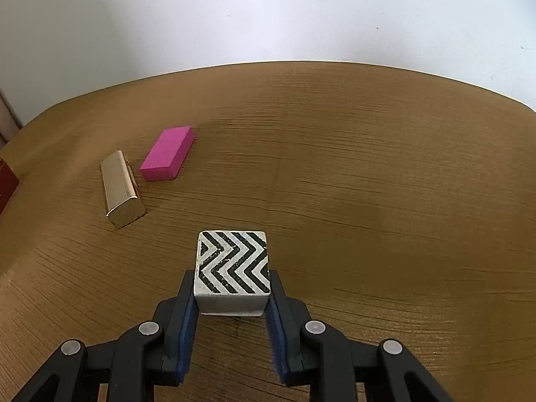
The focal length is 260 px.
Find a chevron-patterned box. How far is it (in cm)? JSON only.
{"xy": [232, 276], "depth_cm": 10.2}
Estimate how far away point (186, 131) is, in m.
0.251
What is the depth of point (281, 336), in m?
0.076
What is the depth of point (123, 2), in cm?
35.2
